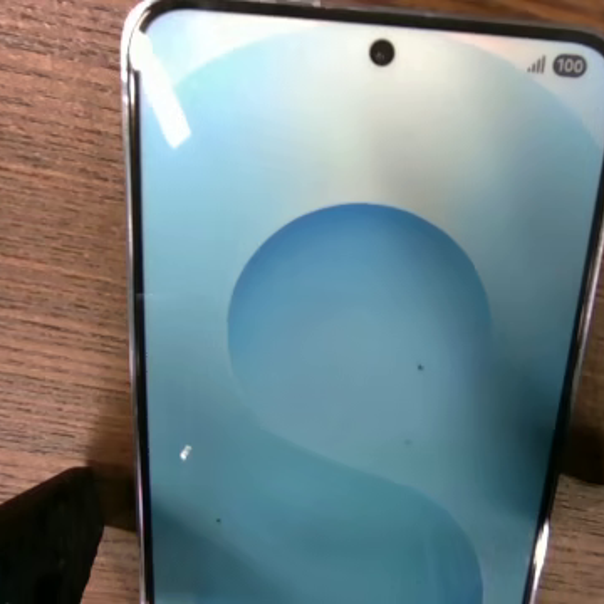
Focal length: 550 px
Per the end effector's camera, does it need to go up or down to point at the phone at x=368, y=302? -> Up.
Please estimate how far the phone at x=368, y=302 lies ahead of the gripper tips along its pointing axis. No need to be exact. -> 7 millimetres.
